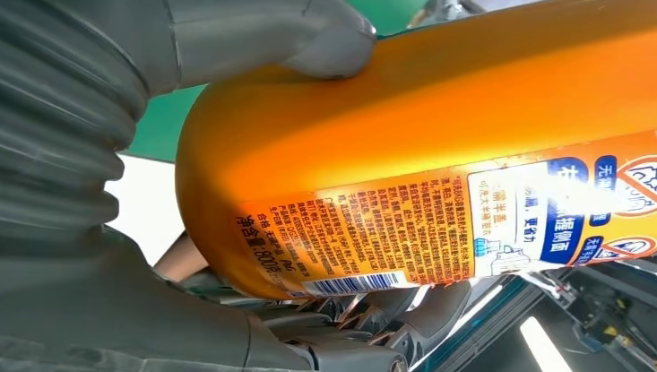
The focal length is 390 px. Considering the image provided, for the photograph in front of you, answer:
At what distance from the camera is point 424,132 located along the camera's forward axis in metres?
0.094

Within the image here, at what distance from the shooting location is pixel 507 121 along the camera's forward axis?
3.54 inches

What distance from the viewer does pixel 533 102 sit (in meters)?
0.089

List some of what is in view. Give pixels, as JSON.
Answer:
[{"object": "label", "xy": [457, 230]}]

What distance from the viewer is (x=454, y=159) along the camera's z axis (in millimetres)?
93

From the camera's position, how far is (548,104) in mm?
88

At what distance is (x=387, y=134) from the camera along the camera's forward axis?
96 millimetres

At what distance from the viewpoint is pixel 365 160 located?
0.097 metres
